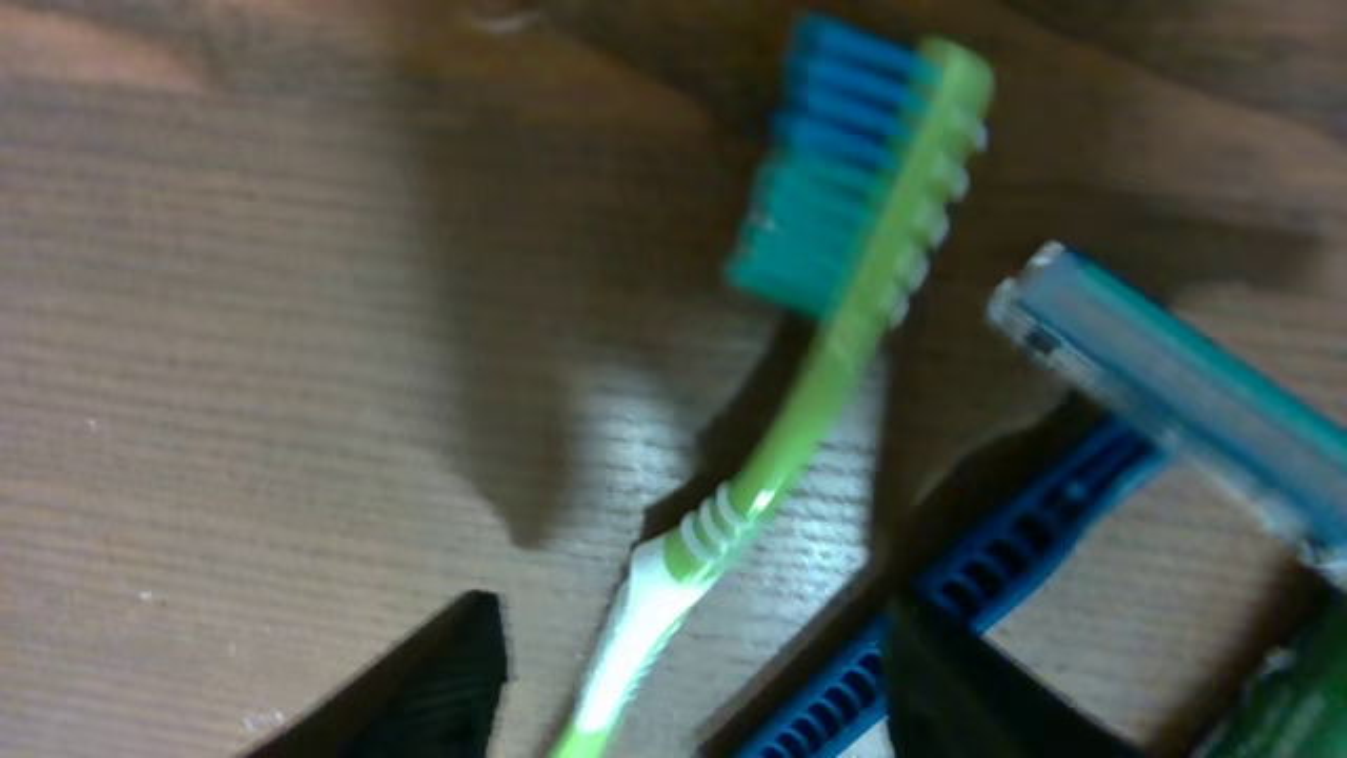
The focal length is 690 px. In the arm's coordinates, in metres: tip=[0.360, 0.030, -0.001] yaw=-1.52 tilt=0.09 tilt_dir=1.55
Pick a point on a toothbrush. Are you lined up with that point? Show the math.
Toothbrush: at (880, 129)
Where the gripper would land: (677, 575)
Gap right in the image ≈ 0.020 m
Gap up in the image ≈ 0.064 m
Image right, in the arm's axes = (cos(yaw), sin(yaw)) = (cos(-1.52), sin(-1.52)) = (0.051, -0.999)
Image up, in the arm's axes = (-sin(yaw), cos(yaw)) = (0.999, 0.051)
Move = gap right · image right + gap up · image up = 0.020 · (0.051, -0.999) + 0.064 · (0.999, 0.051) = (0.065, -0.017) m
New position = tip + move = (0.360, 0.030) + (0.065, -0.017) = (0.425, 0.013) m
Distance to move = √(0.065² + (-0.017)²) = 0.067 m
Lined up (within 0.02 m)? 0.067 ≥ 0.02, so no
